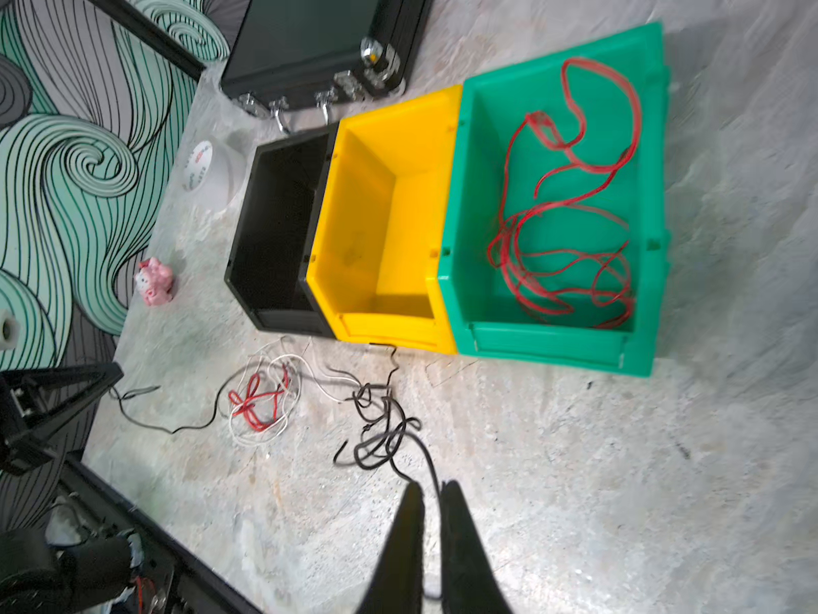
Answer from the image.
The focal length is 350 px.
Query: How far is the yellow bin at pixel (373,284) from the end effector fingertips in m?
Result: About 0.256 metres
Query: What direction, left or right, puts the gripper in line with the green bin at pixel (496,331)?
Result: Right
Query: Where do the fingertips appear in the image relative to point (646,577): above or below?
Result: Above
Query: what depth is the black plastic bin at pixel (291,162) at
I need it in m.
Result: About 0.373 metres
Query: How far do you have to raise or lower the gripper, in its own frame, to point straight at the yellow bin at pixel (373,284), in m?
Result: Down: 0.050 metres
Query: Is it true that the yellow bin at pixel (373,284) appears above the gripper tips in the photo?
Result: Yes
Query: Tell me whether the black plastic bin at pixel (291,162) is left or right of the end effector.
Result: Left
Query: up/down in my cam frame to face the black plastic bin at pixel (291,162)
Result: Up
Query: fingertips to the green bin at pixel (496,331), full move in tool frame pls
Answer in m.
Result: Right: 0.046 metres, down: 0.030 metres and forward: 0.132 metres
